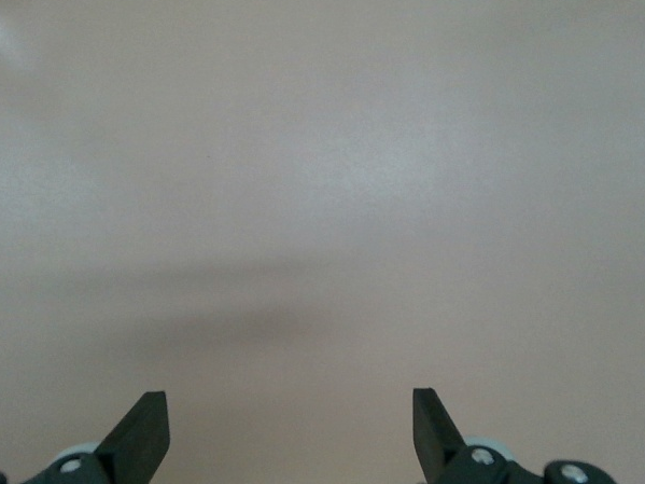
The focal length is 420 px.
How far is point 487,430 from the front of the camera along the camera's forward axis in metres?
0.67

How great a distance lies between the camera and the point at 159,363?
2.133ft

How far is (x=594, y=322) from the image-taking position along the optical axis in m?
0.65

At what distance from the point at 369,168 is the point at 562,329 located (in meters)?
0.39

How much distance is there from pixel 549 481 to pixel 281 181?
563 mm

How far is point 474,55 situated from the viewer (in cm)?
61.4

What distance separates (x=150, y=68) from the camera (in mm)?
612

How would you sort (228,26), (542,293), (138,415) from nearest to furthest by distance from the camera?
(138,415), (228,26), (542,293)

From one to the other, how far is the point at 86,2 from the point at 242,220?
389 millimetres

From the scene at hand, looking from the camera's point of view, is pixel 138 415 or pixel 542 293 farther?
pixel 542 293

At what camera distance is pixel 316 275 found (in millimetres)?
641

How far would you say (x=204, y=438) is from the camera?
66.2 centimetres

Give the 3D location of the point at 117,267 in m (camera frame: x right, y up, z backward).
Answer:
(-0.316, -0.040, -0.637)

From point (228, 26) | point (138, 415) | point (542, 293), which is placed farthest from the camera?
point (542, 293)

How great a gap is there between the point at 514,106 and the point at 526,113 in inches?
0.84

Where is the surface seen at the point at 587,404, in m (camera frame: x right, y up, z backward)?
(0.424, -0.260, -0.662)

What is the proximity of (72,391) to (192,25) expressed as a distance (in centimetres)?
59.5

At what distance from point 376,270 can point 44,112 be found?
0.55 metres

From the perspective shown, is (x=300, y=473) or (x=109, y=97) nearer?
(x=109, y=97)

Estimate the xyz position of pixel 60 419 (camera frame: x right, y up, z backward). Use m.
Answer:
(-0.419, -0.285, -0.656)

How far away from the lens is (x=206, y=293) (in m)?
0.64

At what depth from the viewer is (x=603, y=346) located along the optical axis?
0.65m

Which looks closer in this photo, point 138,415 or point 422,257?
point 138,415
